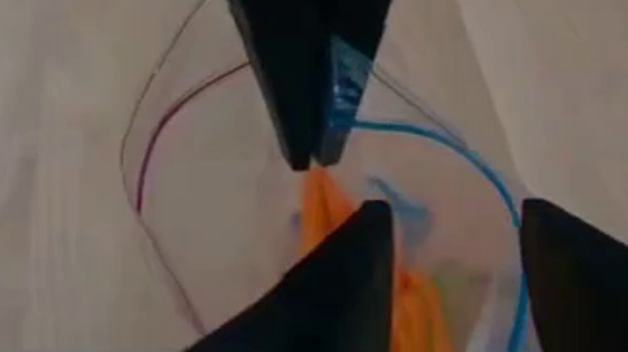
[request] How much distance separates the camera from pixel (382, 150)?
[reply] 13.5 in
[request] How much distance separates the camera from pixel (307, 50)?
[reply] 4.8 in
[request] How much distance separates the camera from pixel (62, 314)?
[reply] 13.1 in
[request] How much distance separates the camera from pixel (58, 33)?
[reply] 16.3 in
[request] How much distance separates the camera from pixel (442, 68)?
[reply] 14.2 in
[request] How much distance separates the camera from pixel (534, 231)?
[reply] 3.8 in
